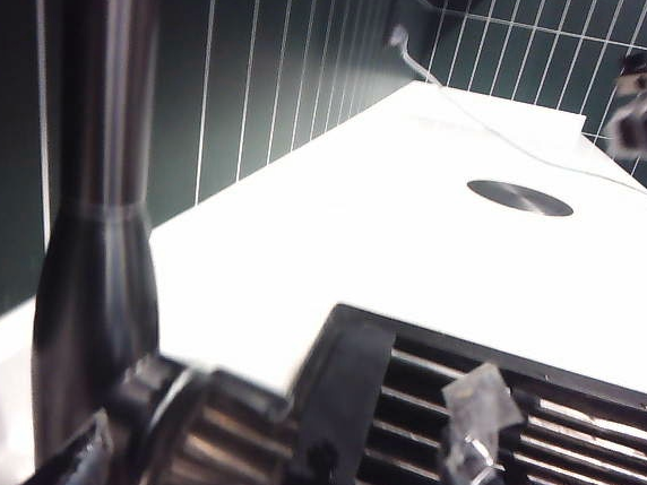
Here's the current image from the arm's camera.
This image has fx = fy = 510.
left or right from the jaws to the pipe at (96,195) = left
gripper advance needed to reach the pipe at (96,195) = 7.1 centimetres
